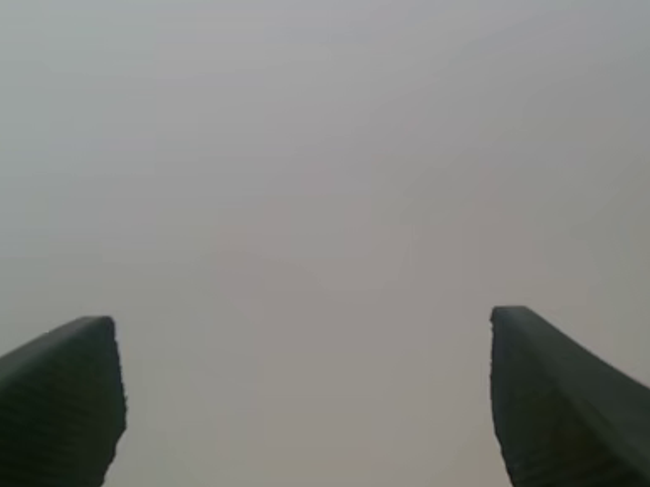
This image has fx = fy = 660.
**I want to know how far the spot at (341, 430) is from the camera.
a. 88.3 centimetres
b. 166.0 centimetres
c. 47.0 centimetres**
c.

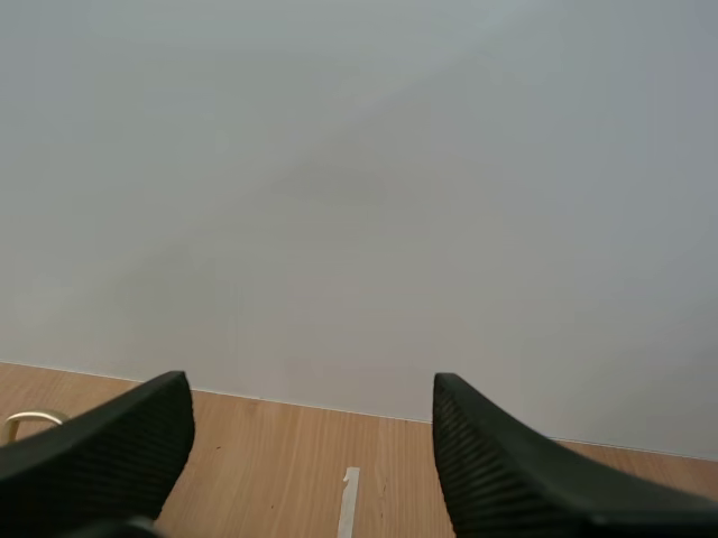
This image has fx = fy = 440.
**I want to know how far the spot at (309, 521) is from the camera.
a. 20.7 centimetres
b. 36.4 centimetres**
b.

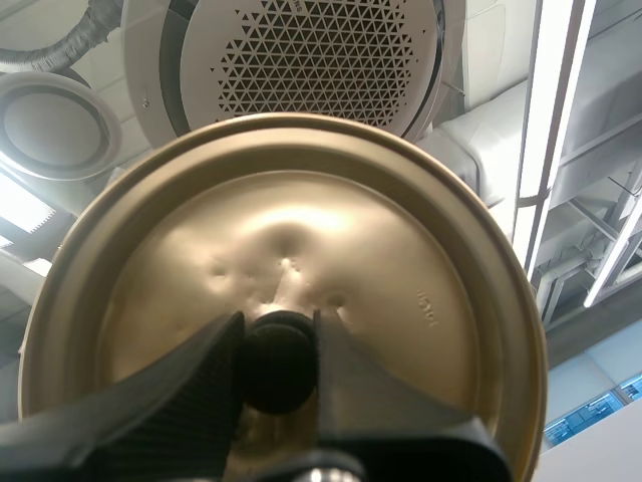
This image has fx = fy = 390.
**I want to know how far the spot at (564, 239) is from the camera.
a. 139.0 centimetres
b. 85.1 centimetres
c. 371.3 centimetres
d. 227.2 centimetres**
c.

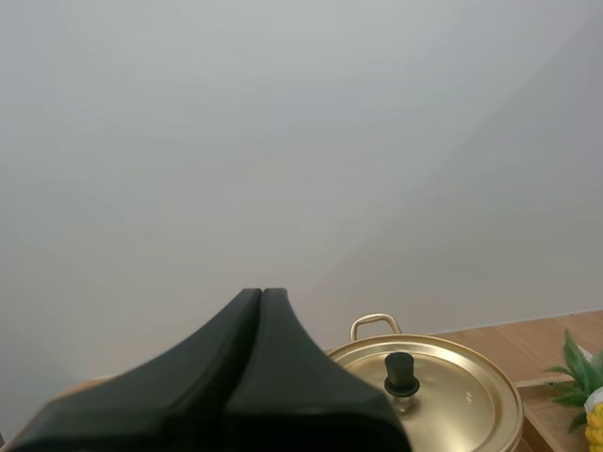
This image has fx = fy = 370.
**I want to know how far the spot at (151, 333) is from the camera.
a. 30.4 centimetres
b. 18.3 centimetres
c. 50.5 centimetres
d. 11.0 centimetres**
c.

